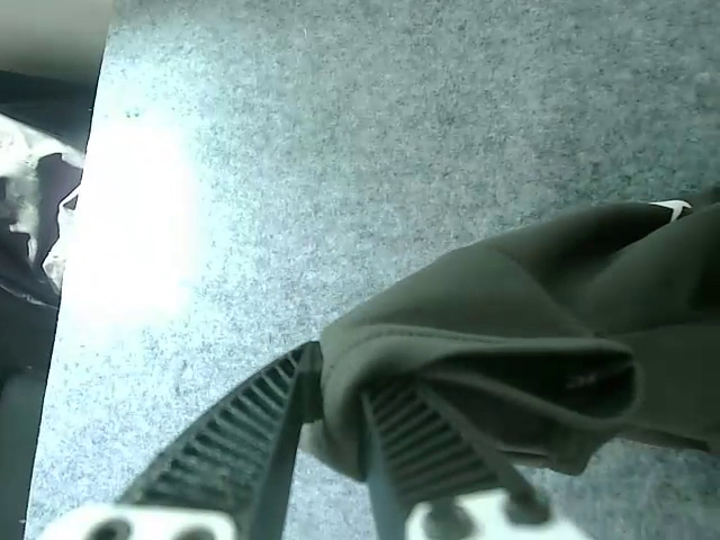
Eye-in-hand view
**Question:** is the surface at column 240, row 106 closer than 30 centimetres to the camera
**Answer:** no

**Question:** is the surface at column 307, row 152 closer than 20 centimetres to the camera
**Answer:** no

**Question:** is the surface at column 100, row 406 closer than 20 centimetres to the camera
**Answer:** no

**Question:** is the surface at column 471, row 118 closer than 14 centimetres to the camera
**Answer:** no

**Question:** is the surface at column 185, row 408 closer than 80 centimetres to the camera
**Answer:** yes

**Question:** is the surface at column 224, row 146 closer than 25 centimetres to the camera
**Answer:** no

